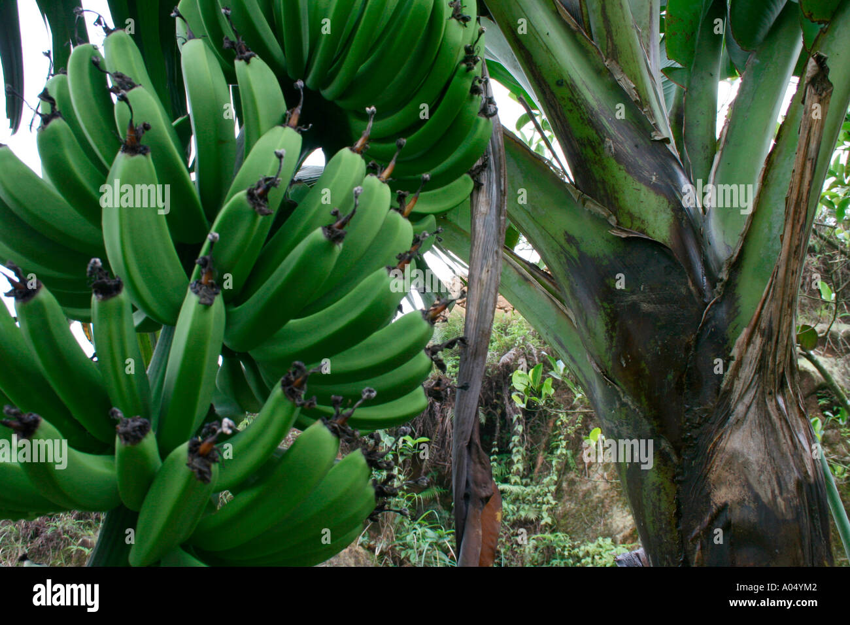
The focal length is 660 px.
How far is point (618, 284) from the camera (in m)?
0.694
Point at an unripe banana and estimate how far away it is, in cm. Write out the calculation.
Pixel: (192, 361)
Edge pixels: (169, 452), (209, 257)
Size in pixels = sqrt((209 - 169)**2 + (452 - 257)**2) = 199 px
Actual size ~ 14.0 cm
Depth = focal length * actual size / size in pixels = 660 * 14.0 / 199 = 46.4 cm
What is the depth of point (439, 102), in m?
0.674
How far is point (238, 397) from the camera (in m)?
0.611
